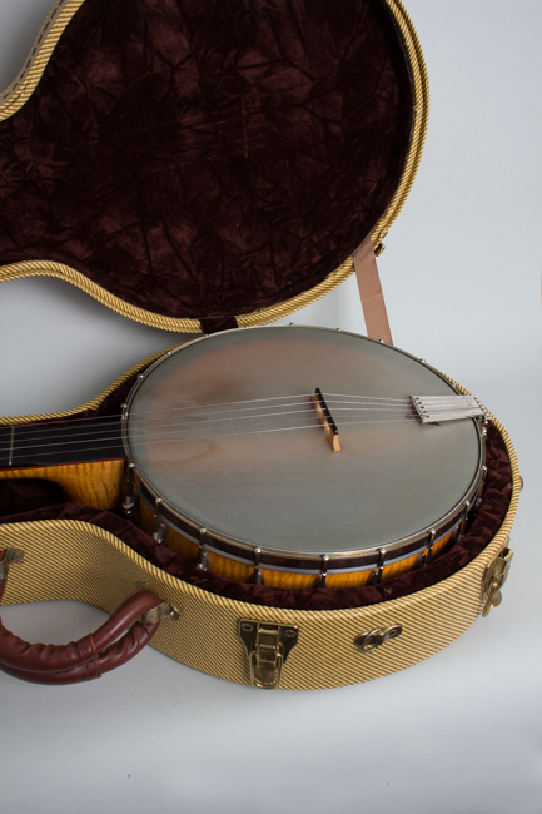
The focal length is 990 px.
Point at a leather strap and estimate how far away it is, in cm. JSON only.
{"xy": [371, 292], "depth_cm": 91.0}
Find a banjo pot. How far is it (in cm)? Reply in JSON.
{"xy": [301, 456], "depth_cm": 76.0}
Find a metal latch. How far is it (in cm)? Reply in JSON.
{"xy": [496, 580], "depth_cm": 74.8}
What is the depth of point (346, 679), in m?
0.73
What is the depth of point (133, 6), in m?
0.75
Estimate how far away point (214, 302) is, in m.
0.90
